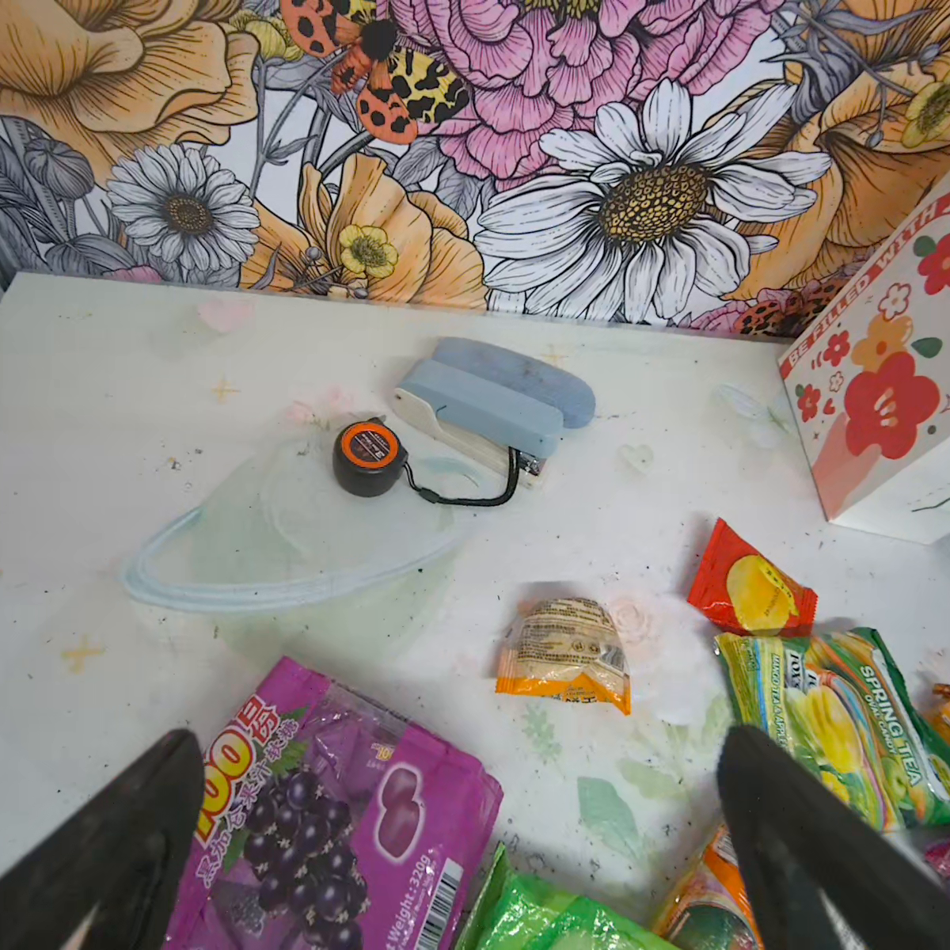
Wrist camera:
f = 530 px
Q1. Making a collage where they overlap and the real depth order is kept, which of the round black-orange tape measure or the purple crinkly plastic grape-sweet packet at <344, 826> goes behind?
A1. the round black-orange tape measure

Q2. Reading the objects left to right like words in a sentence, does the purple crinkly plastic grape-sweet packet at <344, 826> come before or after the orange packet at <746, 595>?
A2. before

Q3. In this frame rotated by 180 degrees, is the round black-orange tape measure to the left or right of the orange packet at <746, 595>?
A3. right

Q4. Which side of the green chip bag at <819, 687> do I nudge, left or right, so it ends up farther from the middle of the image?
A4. left

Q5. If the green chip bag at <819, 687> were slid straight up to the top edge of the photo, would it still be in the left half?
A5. no

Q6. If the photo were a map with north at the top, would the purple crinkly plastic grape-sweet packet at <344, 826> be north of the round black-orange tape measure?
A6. no

